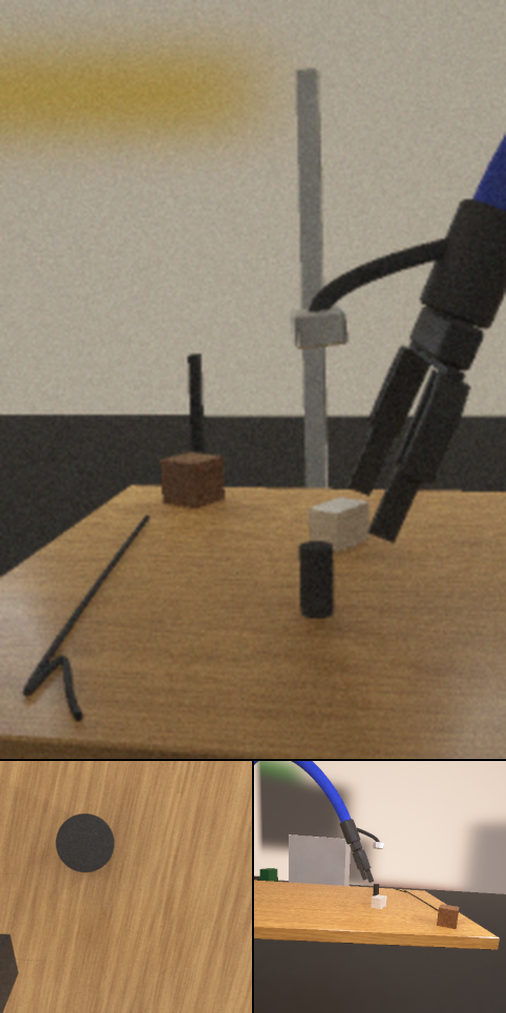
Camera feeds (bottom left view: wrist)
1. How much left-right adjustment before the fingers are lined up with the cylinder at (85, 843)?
left 28 mm
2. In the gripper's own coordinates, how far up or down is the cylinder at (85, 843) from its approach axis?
up 32 mm
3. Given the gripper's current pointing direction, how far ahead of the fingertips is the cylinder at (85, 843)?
about 30 mm
